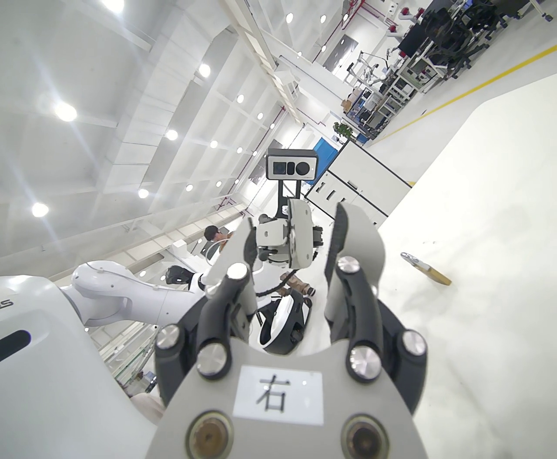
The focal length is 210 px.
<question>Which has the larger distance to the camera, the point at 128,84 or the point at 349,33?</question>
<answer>the point at 349,33</answer>
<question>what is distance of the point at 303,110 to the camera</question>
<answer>21.9ft</answer>
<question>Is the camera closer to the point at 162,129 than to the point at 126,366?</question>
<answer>yes</answer>
